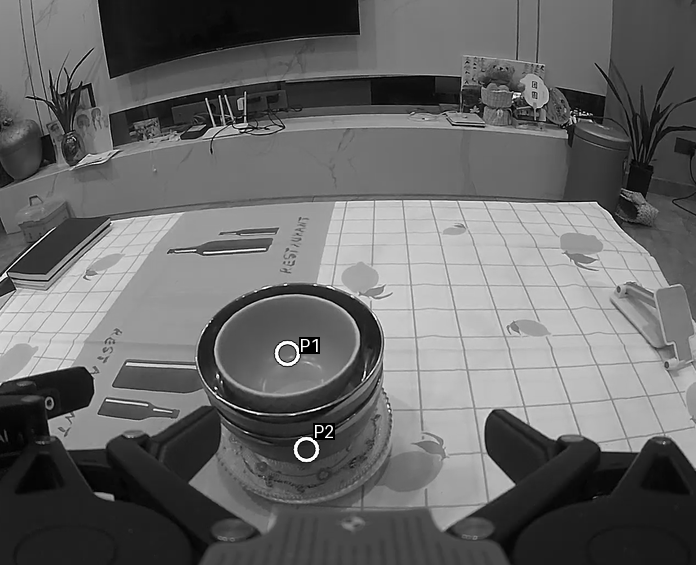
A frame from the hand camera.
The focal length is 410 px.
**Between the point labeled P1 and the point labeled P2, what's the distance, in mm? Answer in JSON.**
{"estimate_mm": 77}

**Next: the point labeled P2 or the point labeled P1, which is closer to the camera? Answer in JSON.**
{"estimate": "point labeled P2"}

